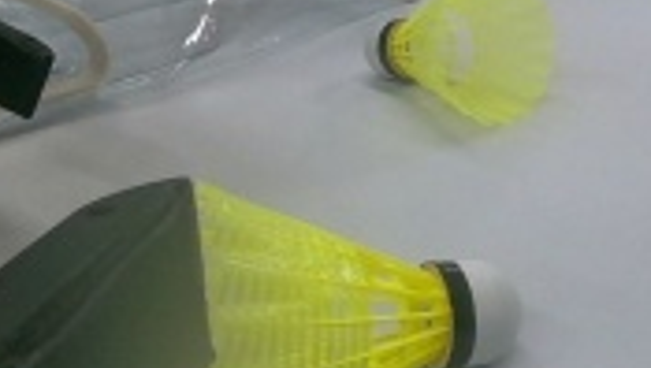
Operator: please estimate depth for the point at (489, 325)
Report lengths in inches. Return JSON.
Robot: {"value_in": 7.6}
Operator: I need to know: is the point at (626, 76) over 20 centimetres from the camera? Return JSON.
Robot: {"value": true}
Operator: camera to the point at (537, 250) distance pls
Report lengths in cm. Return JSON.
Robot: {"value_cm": 24.1}
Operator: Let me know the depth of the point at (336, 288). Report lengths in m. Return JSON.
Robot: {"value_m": 0.182}
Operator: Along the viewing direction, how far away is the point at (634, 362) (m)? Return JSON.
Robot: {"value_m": 0.194}
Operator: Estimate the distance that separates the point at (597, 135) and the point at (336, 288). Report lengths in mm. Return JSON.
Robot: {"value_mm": 157}
